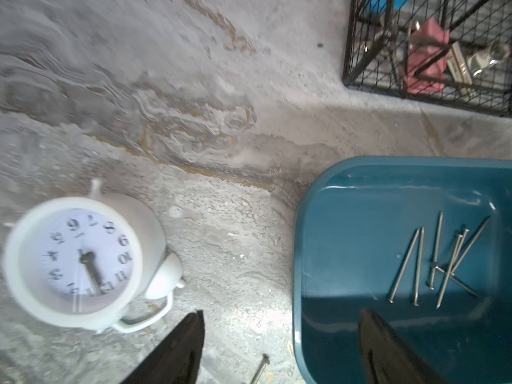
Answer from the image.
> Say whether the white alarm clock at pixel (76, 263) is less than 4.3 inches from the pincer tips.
no
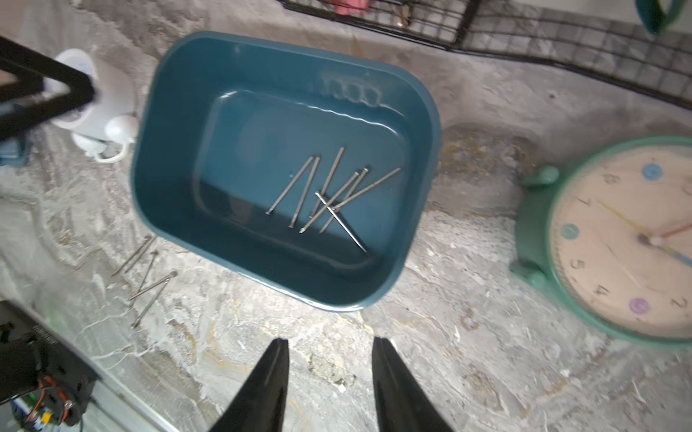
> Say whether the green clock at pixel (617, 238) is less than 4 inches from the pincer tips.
no
